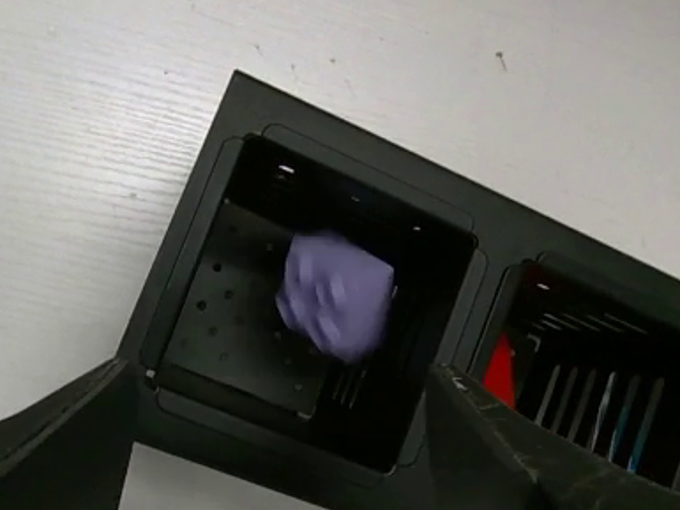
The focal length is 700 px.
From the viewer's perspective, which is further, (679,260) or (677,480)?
(679,260)

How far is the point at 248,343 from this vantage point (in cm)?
30.6

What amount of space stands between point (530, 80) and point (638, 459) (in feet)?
0.66

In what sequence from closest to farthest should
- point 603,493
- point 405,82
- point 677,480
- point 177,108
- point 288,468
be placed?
point 603,493, point 288,468, point 677,480, point 177,108, point 405,82

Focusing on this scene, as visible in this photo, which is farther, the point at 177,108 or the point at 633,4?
the point at 633,4

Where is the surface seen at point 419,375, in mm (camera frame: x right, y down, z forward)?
(25, 38, 218)

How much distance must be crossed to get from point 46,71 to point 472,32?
208mm

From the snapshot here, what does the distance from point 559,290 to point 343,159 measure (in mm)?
89

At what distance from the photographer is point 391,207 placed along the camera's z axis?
21.7cm

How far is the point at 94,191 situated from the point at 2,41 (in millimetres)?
77

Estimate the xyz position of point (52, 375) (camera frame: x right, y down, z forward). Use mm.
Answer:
(-127, 53, 296)

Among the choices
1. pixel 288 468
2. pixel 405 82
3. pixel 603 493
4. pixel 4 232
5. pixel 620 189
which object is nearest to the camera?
pixel 603 493

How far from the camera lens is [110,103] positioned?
0.31 m

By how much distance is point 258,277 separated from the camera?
0.31 metres

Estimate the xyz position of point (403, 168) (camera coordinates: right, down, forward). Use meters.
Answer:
(0.019, -0.026, 0.211)

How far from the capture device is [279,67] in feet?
1.10

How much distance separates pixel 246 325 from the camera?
1.005ft

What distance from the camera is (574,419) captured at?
11.77 inches

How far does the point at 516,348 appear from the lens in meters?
0.34

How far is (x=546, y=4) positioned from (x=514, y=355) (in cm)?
18.5

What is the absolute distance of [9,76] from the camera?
302mm

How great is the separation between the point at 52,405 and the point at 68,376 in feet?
0.67

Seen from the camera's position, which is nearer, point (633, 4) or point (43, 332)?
point (43, 332)
